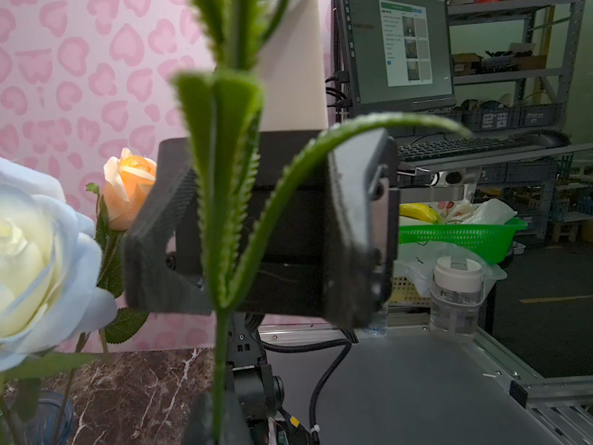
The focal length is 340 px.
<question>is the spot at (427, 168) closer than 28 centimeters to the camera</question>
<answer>No.</answer>
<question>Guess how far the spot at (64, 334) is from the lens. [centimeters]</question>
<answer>10.7 centimeters, roughly.</answer>
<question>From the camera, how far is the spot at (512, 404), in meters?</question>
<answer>0.678 meters from the camera.</answer>
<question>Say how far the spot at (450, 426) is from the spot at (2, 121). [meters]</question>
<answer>Looks like 0.996 meters.</answer>
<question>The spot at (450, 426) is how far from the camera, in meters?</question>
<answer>0.620 meters, roughly.</answer>
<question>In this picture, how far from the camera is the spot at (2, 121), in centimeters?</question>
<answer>60.0 centimeters, roughly.</answer>
